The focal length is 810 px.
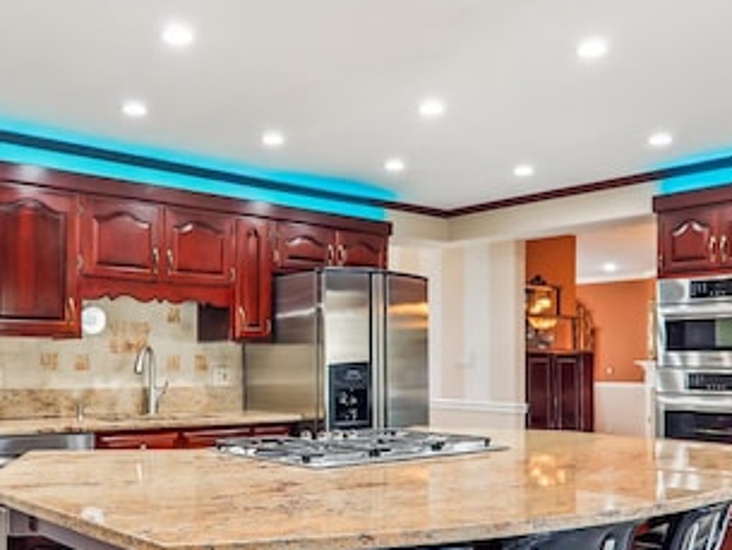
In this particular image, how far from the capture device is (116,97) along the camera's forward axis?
3698 mm

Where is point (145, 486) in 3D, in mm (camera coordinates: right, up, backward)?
(-583, -555, -2047)

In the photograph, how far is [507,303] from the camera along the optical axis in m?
6.50

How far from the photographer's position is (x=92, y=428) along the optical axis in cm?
387

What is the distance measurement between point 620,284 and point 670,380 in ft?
25.9

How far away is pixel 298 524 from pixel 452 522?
0.31 m

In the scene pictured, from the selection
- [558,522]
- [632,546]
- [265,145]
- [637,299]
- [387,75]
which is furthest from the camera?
[637,299]

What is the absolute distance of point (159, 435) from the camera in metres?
4.14

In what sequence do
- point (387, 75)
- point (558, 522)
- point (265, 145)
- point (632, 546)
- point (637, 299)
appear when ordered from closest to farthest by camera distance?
point (558, 522)
point (632, 546)
point (387, 75)
point (265, 145)
point (637, 299)

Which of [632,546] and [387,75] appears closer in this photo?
[632,546]

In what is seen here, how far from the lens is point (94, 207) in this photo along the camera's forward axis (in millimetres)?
4420

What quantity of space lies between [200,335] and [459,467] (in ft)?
9.85

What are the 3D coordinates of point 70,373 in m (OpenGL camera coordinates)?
(-1.73, -0.57, -4.58)

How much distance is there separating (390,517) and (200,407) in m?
3.68

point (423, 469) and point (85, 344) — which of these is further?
point (85, 344)

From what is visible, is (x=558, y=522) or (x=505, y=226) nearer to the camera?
(x=558, y=522)

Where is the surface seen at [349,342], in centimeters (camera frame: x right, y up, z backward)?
(-12, -43, -508)

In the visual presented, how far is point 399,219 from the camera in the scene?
6.11m

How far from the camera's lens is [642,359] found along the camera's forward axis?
12.3m

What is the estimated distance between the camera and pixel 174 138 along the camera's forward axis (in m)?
4.37

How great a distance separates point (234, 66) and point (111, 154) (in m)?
1.45

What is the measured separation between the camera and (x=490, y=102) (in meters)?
3.88

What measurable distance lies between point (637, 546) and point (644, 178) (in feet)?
10.5
